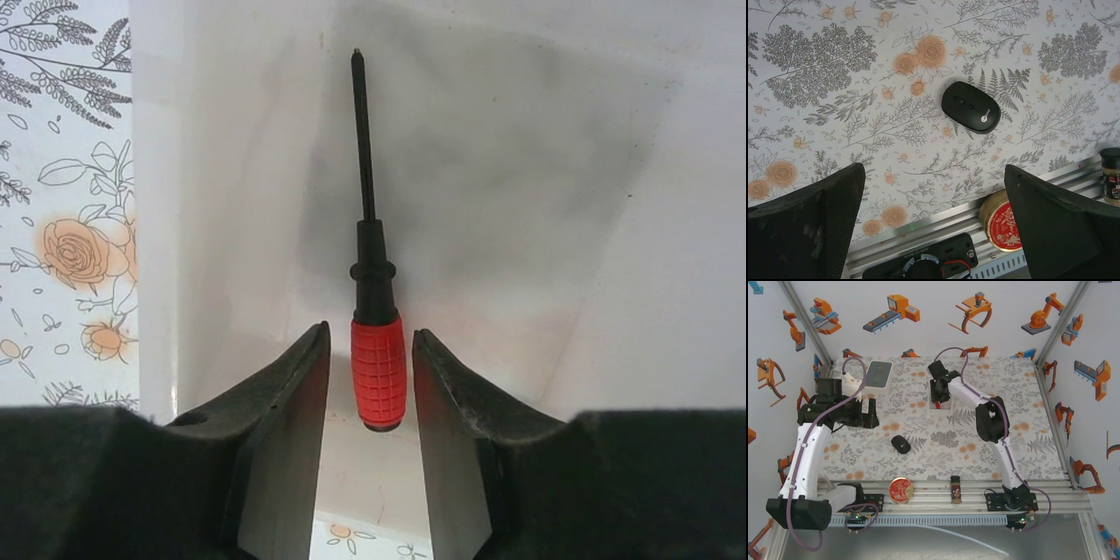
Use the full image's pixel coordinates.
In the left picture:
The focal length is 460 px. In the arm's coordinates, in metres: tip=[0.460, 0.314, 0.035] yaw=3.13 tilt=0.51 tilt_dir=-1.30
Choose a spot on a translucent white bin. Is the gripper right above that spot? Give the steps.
Translucent white bin: pixel (525, 177)
Spot straight below the gripper: (370, 336)
Gap right in the image ~ 0.045 m
Gap up in the image ~ 0.050 m
Image right, in the arm's axes = (cos(yaw), sin(yaw)) = (cos(3.13), sin(3.13)) = (-1.000, 0.012)
Image up, in the arm's axes = (-sin(yaw), cos(yaw)) = (-0.012, -1.000)
Move = gap right * image right + gap up * image up = 0.045 * (-1.000, 0.012) + 0.050 * (-0.012, -1.000) = (-0.046, -0.049) m
Target = tip + move = (0.460, 0.314) + (-0.046, -0.049) = (0.414, 0.265) m
Distance to move = sqrt((-0.046)**2 + (-0.049)**2) = 0.067 m
Lined up (within 0.02 m)? 0.067 >= 0.02, so no
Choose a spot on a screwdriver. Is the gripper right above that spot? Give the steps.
Screwdriver: pixel (380, 372)
Spot straight below the gripper: (370, 336)
Gap right in the image ~ 0.004 m
Gap up in the image ~ -0.010 m
Image right, in the arm's axes = (cos(yaw), sin(yaw)) = (cos(3.13), sin(3.13)) = (-1.000, 0.012)
Image up, in the arm's axes = (-sin(yaw), cos(yaw)) = (-0.012, -1.000)
Move = gap right * image right + gap up * image up = 0.004 * (-1.000, 0.012) + (-0.010) * (-0.012, -1.000) = (-0.004, 0.010) m
Target = tip + move = (0.460, 0.314) + (-0.004, 0.010) = (0.456, 0.324) m
Distance to move = sqrt((-0.004)**2 + 0.010**2) = 0.011 m
Lined up (within 0.02 m)? 0.011 < 0.02, so yes
